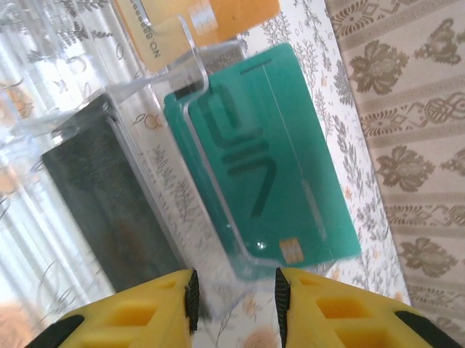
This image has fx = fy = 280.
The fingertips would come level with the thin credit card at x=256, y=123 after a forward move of four centimetres.
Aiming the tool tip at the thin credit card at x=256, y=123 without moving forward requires one centimetre to the right and four centimetres up.
